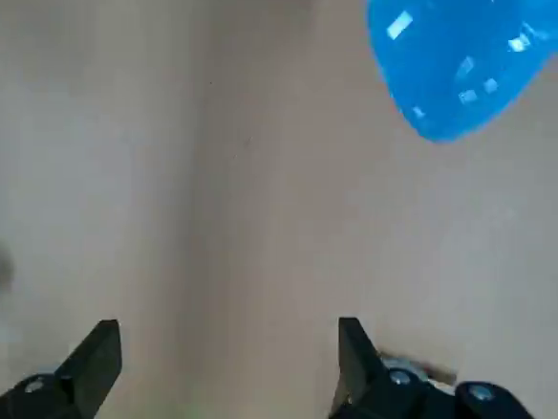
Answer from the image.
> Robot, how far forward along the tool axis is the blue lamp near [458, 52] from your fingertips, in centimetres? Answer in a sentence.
The forward offset of the blue lamp near [458, 52] from the gripper's fingertips along the tool axis is 5.3 cm.
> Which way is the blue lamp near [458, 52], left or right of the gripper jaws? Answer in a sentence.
To line up with the blue lamp near [458, 52], the gripper must shift right.
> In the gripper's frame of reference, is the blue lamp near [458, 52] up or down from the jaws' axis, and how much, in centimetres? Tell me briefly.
Go 12.3 cm up.
